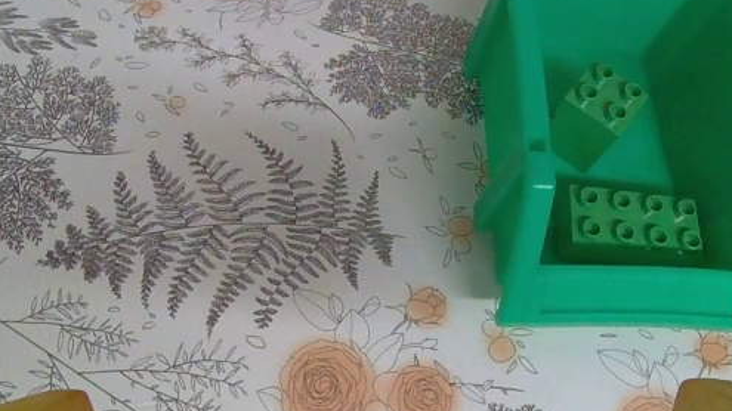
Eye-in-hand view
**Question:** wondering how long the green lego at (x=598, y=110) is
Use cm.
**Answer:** 4.8 cm

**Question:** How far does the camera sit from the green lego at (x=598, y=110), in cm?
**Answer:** 27.0 cm

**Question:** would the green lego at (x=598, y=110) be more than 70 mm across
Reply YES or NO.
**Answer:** NO

